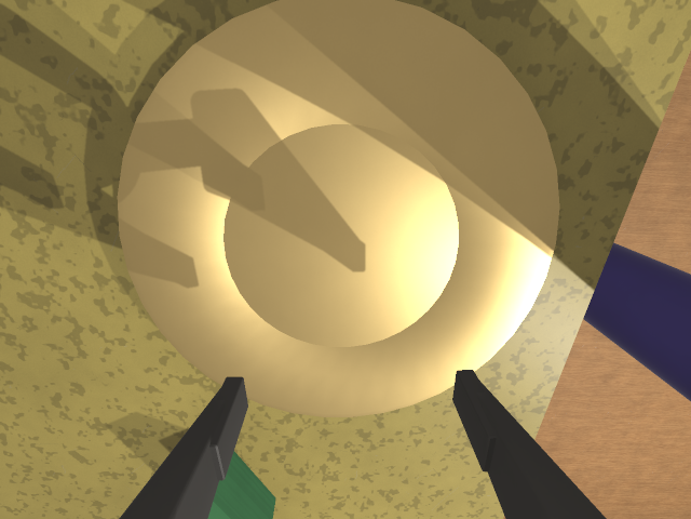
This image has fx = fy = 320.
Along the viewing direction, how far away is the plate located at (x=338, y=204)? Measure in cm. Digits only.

17.8

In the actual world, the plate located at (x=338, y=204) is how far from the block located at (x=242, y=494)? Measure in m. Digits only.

0.225

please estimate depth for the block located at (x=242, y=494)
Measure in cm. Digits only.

24.0

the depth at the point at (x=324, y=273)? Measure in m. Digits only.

0.193

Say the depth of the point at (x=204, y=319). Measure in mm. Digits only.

194

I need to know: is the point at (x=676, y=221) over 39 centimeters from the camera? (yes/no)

Yes

